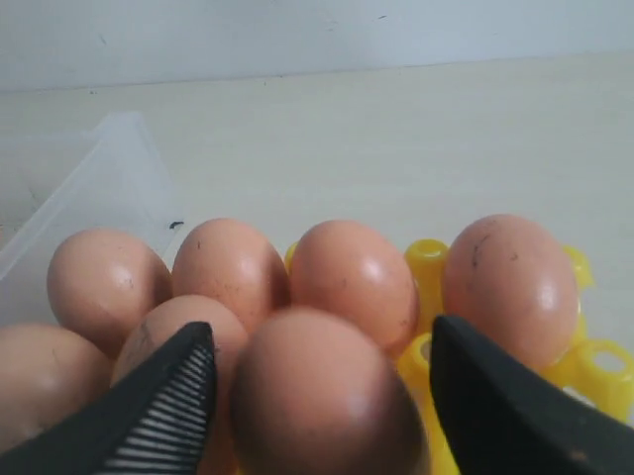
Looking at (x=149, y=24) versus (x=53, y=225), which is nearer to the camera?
(x=53, y=225)

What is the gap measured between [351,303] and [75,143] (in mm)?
177

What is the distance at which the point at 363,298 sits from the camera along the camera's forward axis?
154 mm

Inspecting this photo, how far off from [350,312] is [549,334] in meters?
0.057

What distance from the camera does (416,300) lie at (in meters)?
0.163

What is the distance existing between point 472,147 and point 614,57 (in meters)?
0.165

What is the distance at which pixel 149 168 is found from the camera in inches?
10.87

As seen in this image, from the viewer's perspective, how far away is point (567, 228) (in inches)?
9.94

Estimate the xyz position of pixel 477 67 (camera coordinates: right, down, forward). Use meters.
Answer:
(0.132, -0.122, 0.398)

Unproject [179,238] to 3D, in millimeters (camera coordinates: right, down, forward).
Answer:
(-78, 12, 283)

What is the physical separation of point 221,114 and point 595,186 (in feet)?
0.883

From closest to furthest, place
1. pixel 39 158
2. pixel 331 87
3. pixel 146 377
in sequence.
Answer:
pixel 146 377 → pixel 39 158 → pixel 331 87

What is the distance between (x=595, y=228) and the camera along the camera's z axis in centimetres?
25.0

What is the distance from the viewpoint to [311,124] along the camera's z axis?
0.365 metres

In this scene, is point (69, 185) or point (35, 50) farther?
point (35, 50)

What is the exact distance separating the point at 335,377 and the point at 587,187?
0.234 m

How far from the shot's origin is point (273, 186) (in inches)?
12.25

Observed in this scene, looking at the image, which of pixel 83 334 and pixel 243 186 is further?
pixel 243 186

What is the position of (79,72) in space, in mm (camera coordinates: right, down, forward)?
(-222, -138, 465)

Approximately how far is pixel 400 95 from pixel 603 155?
0.149 m

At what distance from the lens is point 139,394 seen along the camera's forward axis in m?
0.084

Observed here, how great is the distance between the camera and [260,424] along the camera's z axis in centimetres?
10.0

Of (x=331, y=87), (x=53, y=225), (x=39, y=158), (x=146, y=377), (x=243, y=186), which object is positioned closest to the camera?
(x=146, y=377)
